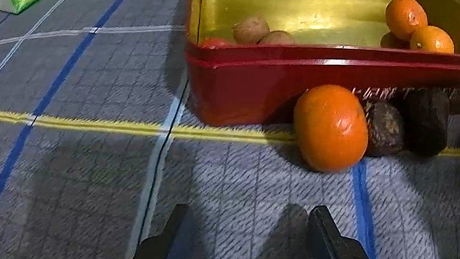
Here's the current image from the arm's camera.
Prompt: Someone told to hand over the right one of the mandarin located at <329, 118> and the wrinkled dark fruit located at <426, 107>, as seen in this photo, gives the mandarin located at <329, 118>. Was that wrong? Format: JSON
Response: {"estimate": "yes"}

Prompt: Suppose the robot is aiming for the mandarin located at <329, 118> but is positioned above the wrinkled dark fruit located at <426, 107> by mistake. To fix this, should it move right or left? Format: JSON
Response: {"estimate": "left"}

